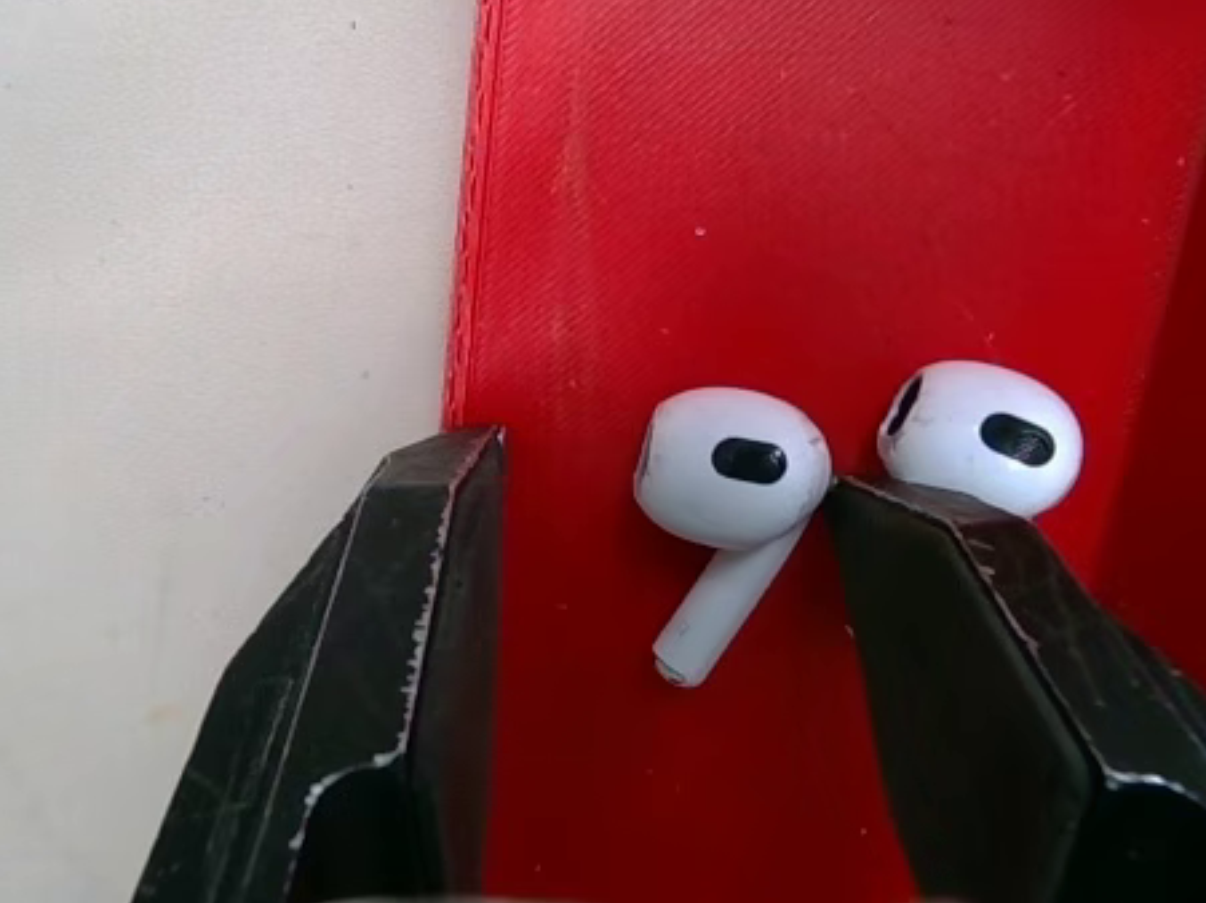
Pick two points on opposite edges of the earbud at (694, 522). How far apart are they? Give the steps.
Actual size: about 1.6 cm
Edge pixels: (635, 487), (776, 570)
Apparent size = sqrt((776 - 635)^2 + (570 - 487)^2) = 164 px
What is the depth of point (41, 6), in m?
0.097
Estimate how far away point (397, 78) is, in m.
0.099
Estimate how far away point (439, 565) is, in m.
0.073
